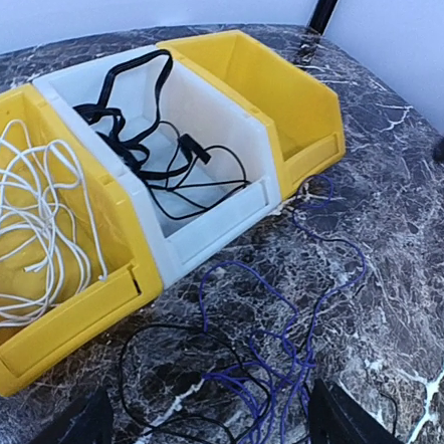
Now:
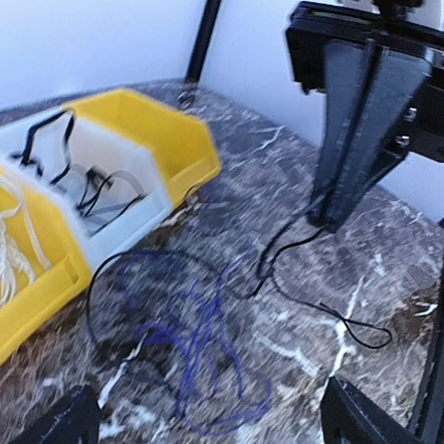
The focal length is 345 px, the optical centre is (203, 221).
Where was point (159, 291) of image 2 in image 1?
[242, 310]
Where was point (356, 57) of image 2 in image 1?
out of view
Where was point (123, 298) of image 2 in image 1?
[195, 313]
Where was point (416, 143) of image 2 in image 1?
moved
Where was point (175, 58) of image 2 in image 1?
[301, 1]
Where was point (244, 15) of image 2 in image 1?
out of view
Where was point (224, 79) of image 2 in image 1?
[353, 37]
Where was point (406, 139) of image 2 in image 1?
out of view
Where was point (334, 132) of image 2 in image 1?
moved
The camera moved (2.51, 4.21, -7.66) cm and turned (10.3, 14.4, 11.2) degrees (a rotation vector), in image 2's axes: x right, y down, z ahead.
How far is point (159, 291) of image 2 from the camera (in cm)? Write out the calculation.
Match in image 1: (242, 310)
Lens distortion: small
With the camera's turn undone = (242, 310) rotated by (-10.3, -14.4, -11.2) degrees = (179, 378)
Parallax in y = 378 − 291 = 87 px
Pixels from centre = 378 − 221 = 157 px
Depth = (focal length × move down − pixels from centre × move ahead) ÷ parallax = (345 × 4.21 − 157 × (-7.66)) ÷ 87 = (1452.45 − (-1202.62)) ÷ 87 = 2655.07 ÷ 87 = 30.5 cm
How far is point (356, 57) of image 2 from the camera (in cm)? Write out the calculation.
Match in image 1: out of view, so can't triangulate
Depth ≈ 12.4 cm
